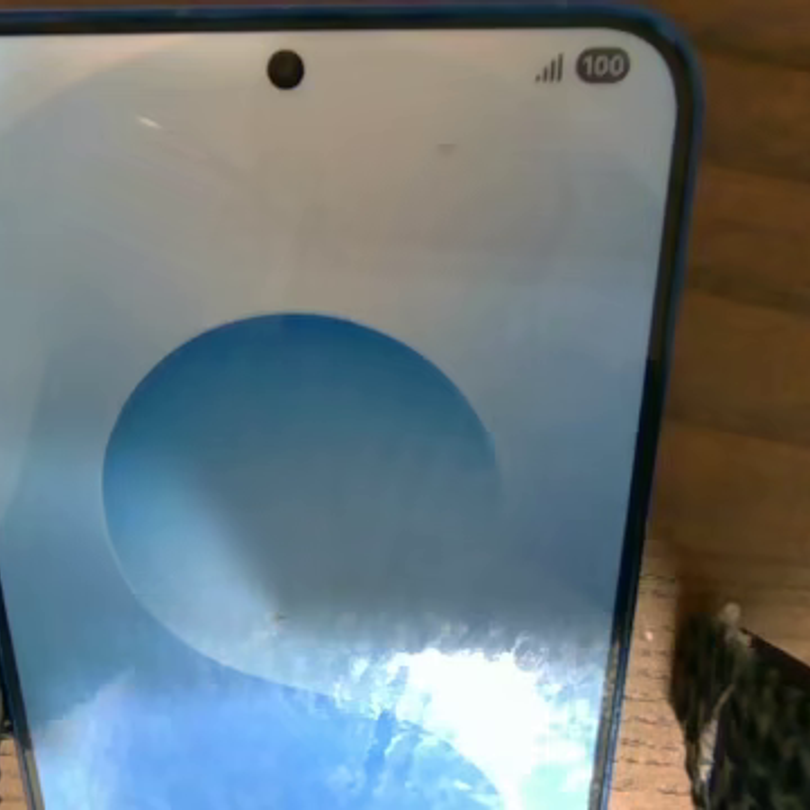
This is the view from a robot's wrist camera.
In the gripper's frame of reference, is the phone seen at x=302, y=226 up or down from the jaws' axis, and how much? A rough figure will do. up: 2 in
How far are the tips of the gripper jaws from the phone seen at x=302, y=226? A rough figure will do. approx 2 in
